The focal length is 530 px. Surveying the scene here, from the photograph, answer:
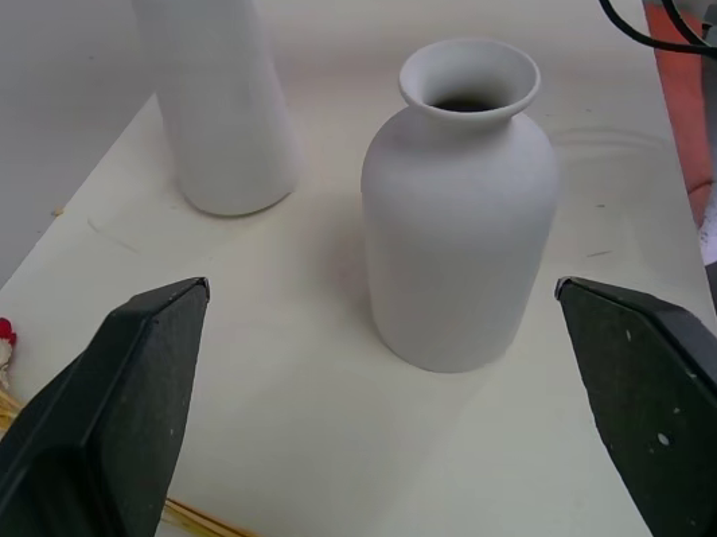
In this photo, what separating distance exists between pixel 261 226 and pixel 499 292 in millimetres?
161

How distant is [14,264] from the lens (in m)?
0.315

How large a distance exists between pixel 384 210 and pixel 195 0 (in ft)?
0.451

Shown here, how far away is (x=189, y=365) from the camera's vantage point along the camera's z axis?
9.0 cm

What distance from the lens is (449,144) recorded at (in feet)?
0.568

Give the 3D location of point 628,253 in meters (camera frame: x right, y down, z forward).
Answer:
(0.145, -0.008, 0.292)

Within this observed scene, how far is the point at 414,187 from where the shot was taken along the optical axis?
0.594ft

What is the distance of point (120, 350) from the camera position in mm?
68

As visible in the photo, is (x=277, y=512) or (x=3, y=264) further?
(x=3, y=264)

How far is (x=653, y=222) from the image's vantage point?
30.4 centimetres

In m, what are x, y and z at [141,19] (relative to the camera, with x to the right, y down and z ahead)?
(-0.100, -0.116, 0.237)

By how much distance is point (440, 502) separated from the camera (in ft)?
0.720

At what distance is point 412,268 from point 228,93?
0.471ft

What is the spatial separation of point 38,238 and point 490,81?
29.2cm

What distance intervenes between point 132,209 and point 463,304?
0.766ft

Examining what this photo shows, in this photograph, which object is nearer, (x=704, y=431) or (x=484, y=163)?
(x=704, y=431)

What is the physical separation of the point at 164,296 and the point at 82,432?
31 mm

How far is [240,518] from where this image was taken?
218 mm

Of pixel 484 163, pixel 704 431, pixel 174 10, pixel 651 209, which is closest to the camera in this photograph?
pixel 704 431

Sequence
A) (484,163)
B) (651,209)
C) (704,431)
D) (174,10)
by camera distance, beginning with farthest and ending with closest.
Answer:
1. (651,209)
2. (174,10)
3. (484,163)
4. (704,431)

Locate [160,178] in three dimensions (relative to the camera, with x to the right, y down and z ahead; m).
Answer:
(-0.135, -0.062, 0.355)

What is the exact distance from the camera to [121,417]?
0.063 meters

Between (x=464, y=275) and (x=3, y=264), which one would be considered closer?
(x=464, y=275)
